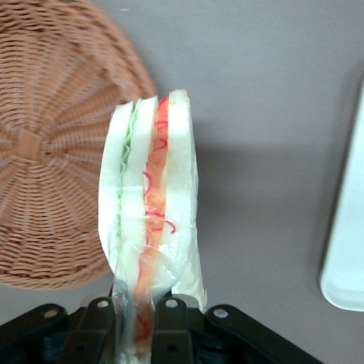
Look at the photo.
camera to the striped triangular sandwich at <150, 228> distance pls
Give it in inches.
=> ~5 in.
camera to the point at <213, 52> longer than camera to the point at <244, 264>? Answer yes or no.
=> No.
Depth reading at the point at <337, 314>? Give it in inches.
=> ~14 in.
